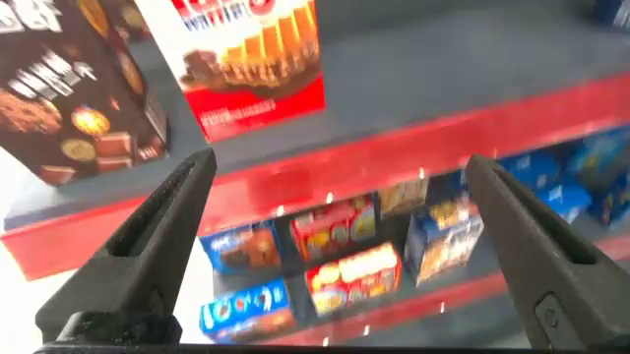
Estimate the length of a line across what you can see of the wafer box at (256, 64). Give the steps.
Real size: about 10.9 cm
Edges: (177, 71), (320, 60)
Size in pixels = sqrt((320 - 177)^2 + (71 - 60)^2) = 143 px
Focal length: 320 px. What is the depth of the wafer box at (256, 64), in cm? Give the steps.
Depth = focal length * real size / size in pixels = 320 * 10.9 / 143 = 24.4 cm
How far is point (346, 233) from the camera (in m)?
0.609
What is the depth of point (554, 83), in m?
0.289
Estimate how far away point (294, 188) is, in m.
0.250
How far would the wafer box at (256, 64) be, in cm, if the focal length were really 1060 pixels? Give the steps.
Depth = focal length * real size / size in pixels = 1060 * 10.9 / 143 = 80.8 cm
